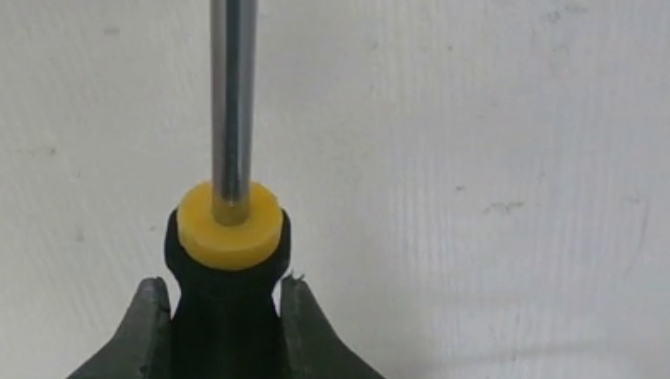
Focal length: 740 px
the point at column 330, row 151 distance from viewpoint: 324 mm
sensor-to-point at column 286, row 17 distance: 283 mm
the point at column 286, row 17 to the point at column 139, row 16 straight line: 56 mm
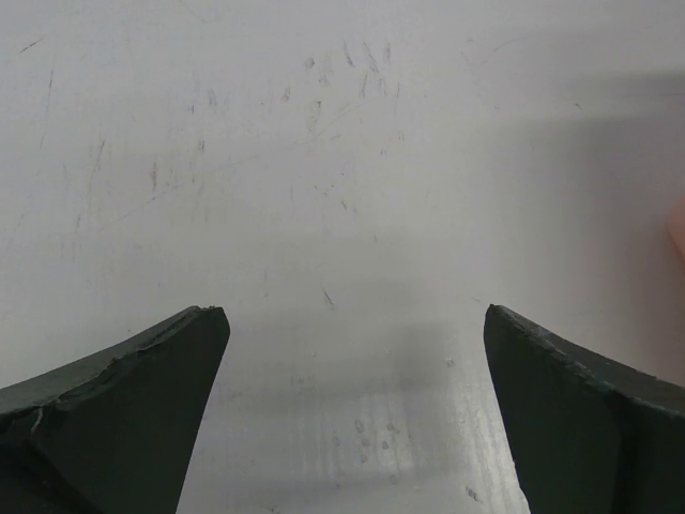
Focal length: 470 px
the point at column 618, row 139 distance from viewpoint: 225 mm
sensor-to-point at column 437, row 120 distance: 229 mm
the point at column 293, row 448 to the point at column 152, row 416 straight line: 96 mm
